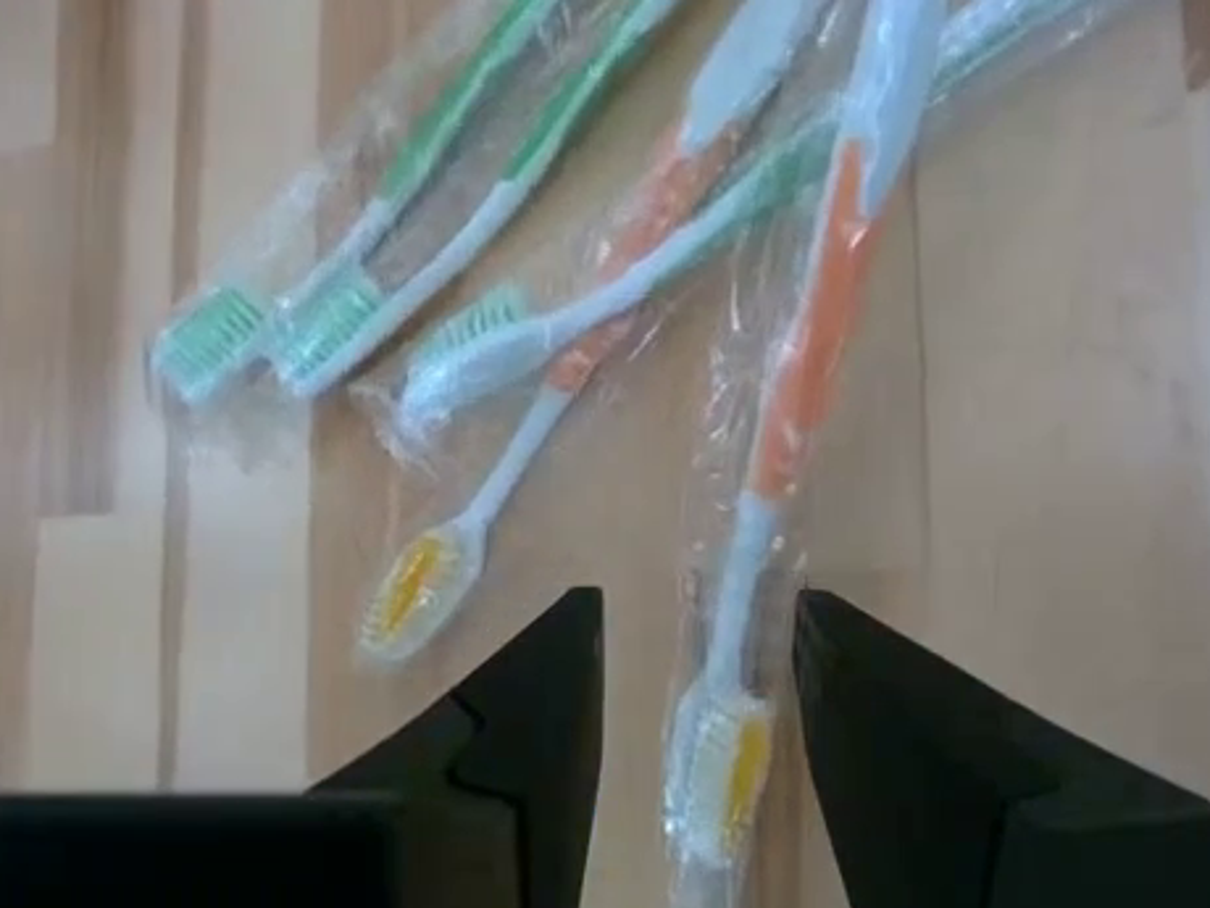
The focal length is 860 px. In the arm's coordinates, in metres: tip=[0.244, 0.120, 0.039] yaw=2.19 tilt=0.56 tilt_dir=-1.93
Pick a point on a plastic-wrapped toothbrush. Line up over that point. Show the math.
Plastic-wrapped toothbrush: at (345, 317)
Spot straight below the gripper: (771, 602)
Error right in the picture: about -0.091 m
Error up in the picture: about 0.060 m
Picture right, in the arm's axes = (cos(yaw), sin(yaw)) = (cos(2.19), sin(2.19)) = (-0.580, 0.814)
Picture up, in the arm's axes = (-sin(yaw), cos(yaw)) = (-0.814, -0.580)
Move = error right * picture right + error up * picture up = -0.091 * (-0.580, 0.814) + 0.060 * (-0.814, -0.580) = (0.004, -0.109) m
Goal = tip + move = (0.244, 0.120) + (0.004, -0.109) = (0.248, 0.011) m
Distance to move = sqrt(0.004^2 + (-0.109)^2) = 0.109 m
Lined up already (within 0.02 m)? 0.109 >= 0.02, so no
